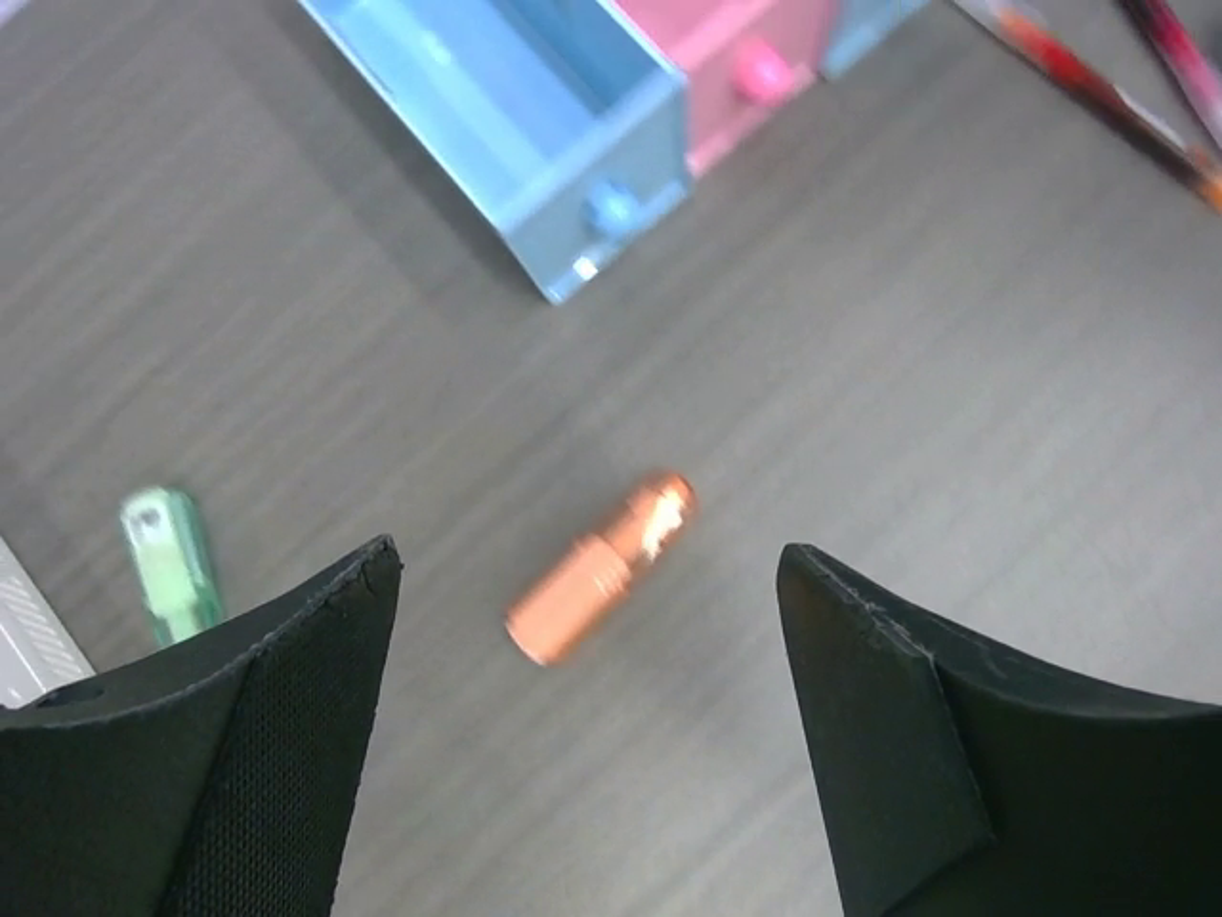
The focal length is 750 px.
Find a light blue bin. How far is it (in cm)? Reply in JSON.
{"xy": [545, 104], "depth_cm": 30.8}
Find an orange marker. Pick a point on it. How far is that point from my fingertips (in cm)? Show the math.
Where the fingertips would meet: pixel (595, 554), depth: about 14.9 cm
Orange marker: pixel (575, 597), depth: about 27.2 cm
Forward = object depth - fingertip depth = 27.2 - 14.9 = 12.3 cm
Right of the fingertips: about -1.0 cm
Down from the fingertips: about 3.0 cm
Straight-line distance = sqrt(forward^2 + right^2 + down^2) = sqrt(12.3^2 + (-1.0)^2 + 3.0^2) = 12.7 cm
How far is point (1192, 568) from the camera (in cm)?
26.8
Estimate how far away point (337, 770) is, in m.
0.112
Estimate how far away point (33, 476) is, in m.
0.309
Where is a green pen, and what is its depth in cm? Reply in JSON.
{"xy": [159, 516], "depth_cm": 28.8}
